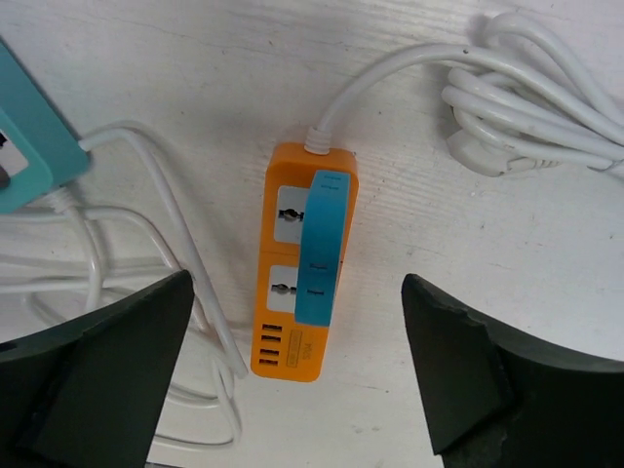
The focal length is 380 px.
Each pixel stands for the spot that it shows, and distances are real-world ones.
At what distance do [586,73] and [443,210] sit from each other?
0.097 metres

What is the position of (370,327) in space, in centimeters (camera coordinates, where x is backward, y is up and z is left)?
(-28.2, -6.4, -4.3)

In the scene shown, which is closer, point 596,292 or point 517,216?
point 517,216

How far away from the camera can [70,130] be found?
0.220 m

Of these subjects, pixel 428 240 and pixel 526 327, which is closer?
pixel 428 240

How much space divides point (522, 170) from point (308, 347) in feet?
0.535

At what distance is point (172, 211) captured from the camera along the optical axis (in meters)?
0.209

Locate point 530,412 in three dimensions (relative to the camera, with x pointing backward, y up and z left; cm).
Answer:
(-6.4, -2.9, -3.7)

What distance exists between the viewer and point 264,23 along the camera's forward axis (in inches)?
7.51

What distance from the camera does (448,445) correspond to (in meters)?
0.100

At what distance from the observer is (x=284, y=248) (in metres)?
0.217

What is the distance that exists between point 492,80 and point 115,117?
201 millimetres

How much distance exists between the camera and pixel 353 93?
199mm

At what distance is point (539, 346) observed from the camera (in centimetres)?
8.1

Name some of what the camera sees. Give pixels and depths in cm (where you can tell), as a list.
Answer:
- plug (322, 249): 15.2 cm
- strip (283, 341): 25.1 cm
- bundled white cable (527, 106)

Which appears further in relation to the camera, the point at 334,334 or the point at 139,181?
the point at 334,334

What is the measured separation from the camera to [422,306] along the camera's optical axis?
12.3 cm

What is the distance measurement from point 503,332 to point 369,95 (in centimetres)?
15.4
